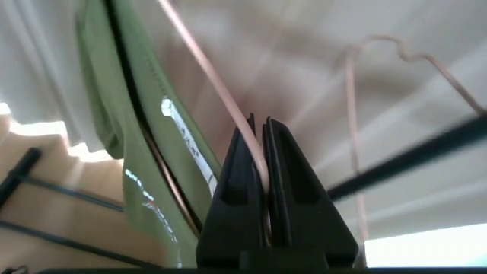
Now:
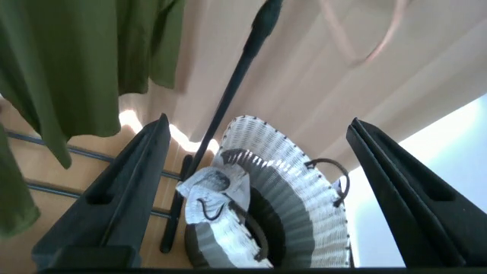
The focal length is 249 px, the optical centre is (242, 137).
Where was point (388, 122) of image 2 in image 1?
[426, 213]
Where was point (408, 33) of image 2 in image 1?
[463, 155]
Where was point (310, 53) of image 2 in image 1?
[350, 156]
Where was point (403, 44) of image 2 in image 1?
[456, 162]
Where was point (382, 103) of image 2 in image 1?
[422, 199]
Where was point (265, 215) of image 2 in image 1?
out of view
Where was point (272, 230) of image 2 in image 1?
out of view
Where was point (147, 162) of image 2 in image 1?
on the gripper
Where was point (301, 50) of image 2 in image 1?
[340, 153]
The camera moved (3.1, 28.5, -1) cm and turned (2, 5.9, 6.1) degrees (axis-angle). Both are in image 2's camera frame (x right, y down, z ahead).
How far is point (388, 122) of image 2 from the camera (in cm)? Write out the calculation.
Same point in image 1: (426, 213)
Lens distortion: small
Without the rotation = (426, 213) rotated by (-2, -5.9, -6.1) degrees = (397, 199)
Parallax in y = 199 − 122 = 77 px
Pixels from centre = 199 − 137 = 62 px
Depth = (focal length × move down − pixels from centre × move ahead) / parallax = (249 × 28.5 − 62 × (-1)) / 77 = (7096.5 − (-62)) / 77 = 7158.5 / 77 = 93.0 cm
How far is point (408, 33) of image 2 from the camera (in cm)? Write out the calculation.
Same point in image 1: (463, 155)
Lens distortion: small
Without the rotation = (463, 155) rotated by (-2, -5.9, -6.1) degrees = (422, 141)
Parallax in y = 141 − 33 = 108 px
Pixels from centre = 141 − 137 = 4 px
Depth = (focal length × move down − pixels from centre × move ahead) / parallax = (249 × 28.5 − 4 × (-1)) / 108 = (7096.5 − (-4)) / 108 = 7100.5 / 108 = 65.7 cm
